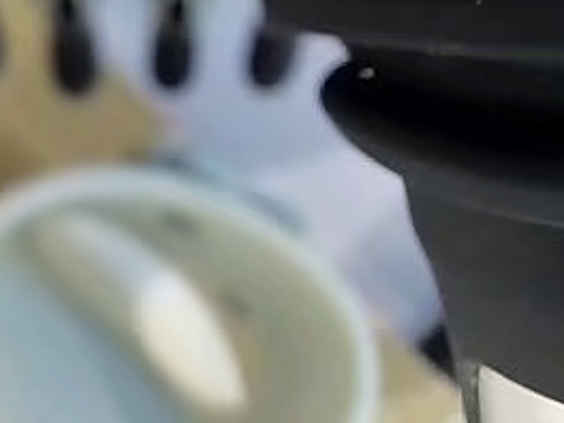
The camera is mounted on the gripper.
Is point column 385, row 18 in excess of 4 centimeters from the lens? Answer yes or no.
yes
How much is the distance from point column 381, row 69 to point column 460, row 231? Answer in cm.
2.4 centimeters
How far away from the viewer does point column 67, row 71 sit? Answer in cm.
15.3 centimeters
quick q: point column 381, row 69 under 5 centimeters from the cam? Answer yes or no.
no
